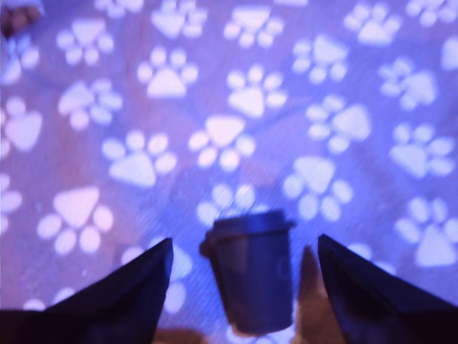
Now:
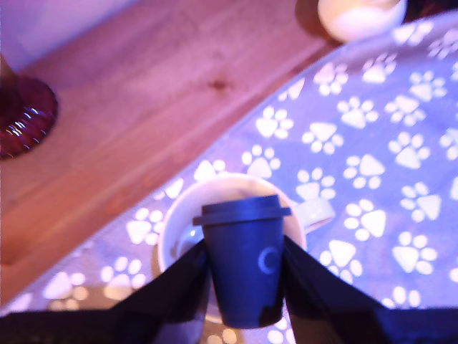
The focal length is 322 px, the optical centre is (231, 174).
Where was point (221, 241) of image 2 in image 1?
moved
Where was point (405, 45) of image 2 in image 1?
out of view
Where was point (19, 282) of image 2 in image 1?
out of view
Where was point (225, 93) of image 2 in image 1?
out of view
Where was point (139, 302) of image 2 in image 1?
on the gripper
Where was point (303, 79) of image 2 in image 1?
out of view
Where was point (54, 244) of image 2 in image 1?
out of view
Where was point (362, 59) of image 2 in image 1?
out of view
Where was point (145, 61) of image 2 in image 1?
out of view
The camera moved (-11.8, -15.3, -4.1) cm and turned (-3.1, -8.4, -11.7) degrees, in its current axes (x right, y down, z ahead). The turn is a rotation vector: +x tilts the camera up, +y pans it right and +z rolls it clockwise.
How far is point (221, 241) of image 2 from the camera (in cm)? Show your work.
Same point in image 1: it moved, so can't triangulate
Depth ≈ 10.2 cm
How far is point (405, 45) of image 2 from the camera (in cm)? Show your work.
Same point in image 1: out of view, so can't triangulate
Depth ≈ 28.0 cm
